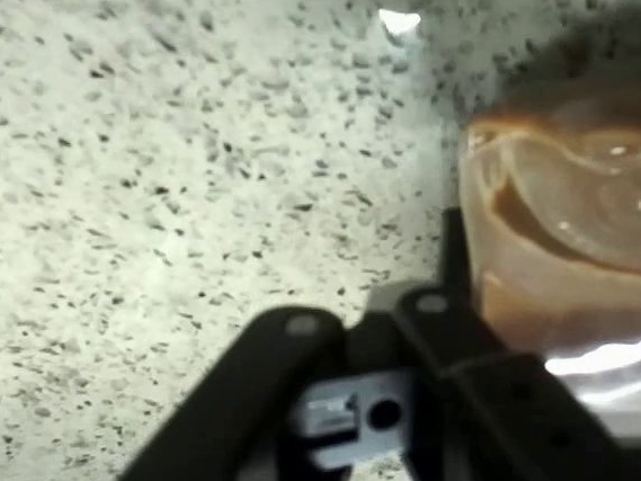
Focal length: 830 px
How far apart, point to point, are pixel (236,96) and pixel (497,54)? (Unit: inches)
2.1 in.
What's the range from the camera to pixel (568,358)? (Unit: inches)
5.6 in.
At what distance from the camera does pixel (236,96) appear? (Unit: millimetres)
172 mm.
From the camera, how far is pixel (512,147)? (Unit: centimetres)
14.8 cm.
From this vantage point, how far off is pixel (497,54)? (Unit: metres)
0.160 m.
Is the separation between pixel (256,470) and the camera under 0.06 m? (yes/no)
No.
